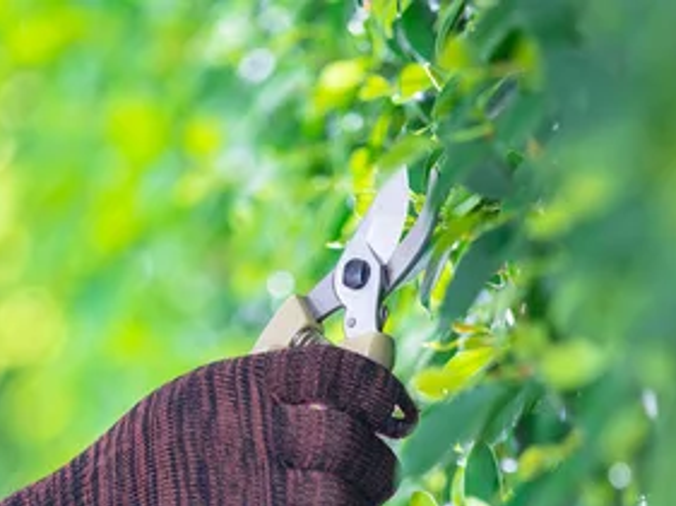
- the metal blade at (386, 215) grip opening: 0.6 inches
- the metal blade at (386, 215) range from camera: 46.4 inches
